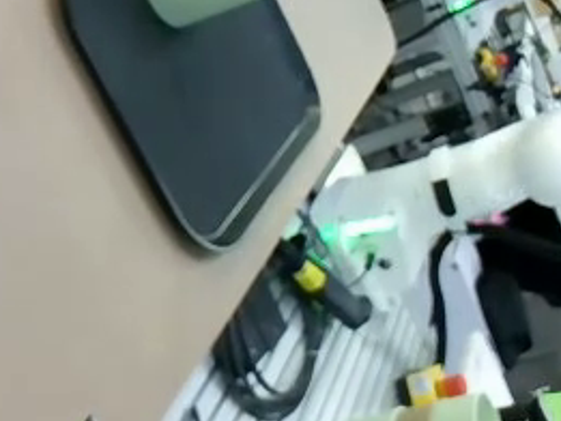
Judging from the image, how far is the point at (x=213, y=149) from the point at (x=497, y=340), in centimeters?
Somewhere around 208.3 cm.
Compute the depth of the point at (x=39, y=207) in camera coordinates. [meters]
It's 0.467 m away.
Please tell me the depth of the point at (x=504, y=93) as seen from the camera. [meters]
That's 2.508 m.
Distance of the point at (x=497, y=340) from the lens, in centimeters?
252.5 cm or so.
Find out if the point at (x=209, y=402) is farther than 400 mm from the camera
yes
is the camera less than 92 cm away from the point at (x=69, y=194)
yes
